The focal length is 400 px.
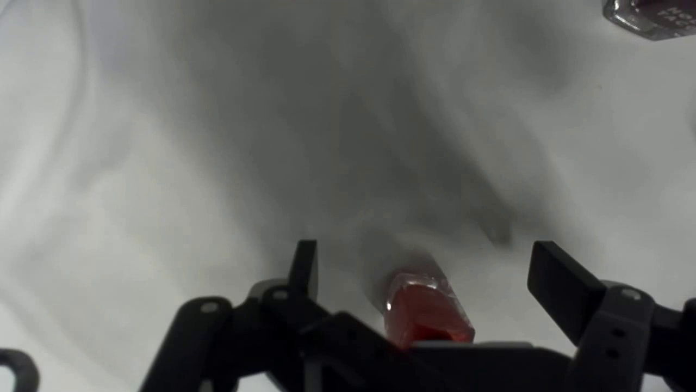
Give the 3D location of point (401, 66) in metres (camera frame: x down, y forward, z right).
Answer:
(-0.054, 0.163, 0.021)

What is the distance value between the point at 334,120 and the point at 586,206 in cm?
12.0

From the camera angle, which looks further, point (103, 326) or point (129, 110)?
point (103, 326)

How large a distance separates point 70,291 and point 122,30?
0.395ft

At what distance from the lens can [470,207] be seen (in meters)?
0.180

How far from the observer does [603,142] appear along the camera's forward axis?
17.3cm

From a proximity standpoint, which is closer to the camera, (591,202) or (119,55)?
(119,55)

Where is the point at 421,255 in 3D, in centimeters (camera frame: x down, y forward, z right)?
(2.7, 18.5, 3.3)

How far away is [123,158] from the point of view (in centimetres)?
17.0

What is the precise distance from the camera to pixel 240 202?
6.96 inches

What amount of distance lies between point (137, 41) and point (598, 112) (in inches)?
7.56

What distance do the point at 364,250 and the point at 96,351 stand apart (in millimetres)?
141

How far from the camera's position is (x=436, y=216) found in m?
0.181

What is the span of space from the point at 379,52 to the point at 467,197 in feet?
0.241

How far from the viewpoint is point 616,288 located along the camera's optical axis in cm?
11.9

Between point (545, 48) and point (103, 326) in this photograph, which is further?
point (103, 326)

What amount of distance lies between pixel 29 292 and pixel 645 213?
0.939 ft

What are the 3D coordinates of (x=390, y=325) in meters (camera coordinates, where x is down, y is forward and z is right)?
(0.055, 0.173, 0.017)

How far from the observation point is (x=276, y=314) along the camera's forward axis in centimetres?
10.6

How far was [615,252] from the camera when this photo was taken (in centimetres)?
18.6

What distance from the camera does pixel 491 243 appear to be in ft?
0.605
